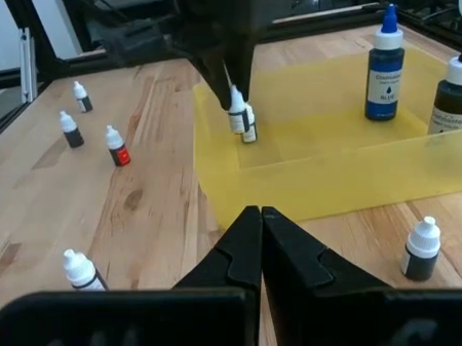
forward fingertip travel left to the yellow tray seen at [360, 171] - 13.5 cm
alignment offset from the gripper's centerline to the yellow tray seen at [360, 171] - right 8.8 cm / down 3.9 cm
